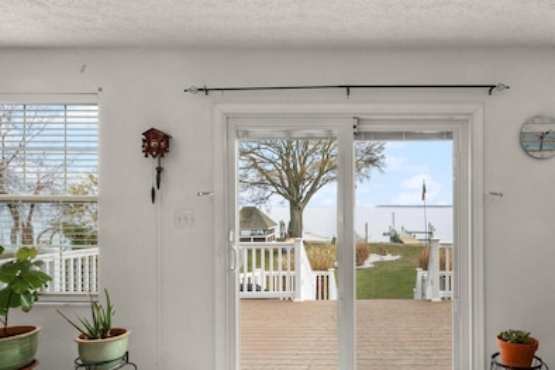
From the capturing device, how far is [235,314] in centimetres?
337

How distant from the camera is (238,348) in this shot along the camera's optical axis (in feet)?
11.2

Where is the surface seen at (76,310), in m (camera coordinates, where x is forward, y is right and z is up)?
(3.43, -1.40, -0.89)

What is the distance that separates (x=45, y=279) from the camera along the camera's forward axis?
2.97m

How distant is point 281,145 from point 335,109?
0.48 m

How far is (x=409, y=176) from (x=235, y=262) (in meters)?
1.40

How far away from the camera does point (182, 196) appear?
338cm

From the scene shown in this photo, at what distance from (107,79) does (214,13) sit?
43.0 inches

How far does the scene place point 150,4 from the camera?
2.71 metres

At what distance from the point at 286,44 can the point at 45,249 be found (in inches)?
88.6

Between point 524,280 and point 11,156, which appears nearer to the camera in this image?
point 524,280

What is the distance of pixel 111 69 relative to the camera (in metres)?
3.45

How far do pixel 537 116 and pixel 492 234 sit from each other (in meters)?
0.88

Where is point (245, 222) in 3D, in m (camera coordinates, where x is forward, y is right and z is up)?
(3.45, -0.22, -0.28)

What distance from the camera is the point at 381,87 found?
322 cm

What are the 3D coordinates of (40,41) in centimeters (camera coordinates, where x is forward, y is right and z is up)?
(337, -158, 96)

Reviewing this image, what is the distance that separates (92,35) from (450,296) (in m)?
3.03

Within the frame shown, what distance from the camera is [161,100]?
3409mm

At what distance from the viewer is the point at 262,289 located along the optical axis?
3438 millimetres
